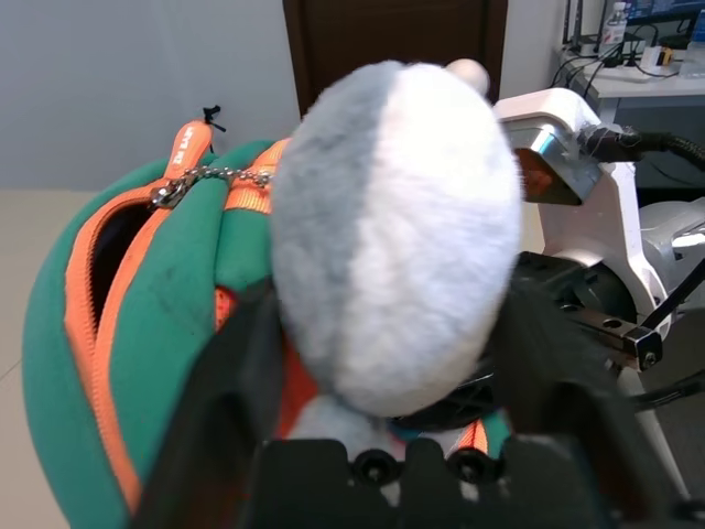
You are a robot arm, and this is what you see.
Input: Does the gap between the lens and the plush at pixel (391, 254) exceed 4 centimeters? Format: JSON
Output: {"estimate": true}
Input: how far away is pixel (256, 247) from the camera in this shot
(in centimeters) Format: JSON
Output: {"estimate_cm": 13.0}
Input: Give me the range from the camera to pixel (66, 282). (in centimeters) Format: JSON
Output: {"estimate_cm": 13.0}
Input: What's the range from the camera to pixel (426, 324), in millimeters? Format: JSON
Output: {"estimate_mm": 94}
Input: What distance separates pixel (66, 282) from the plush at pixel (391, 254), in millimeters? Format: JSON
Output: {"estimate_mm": 102}
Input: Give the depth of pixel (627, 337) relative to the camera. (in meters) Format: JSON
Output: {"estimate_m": 0.152}
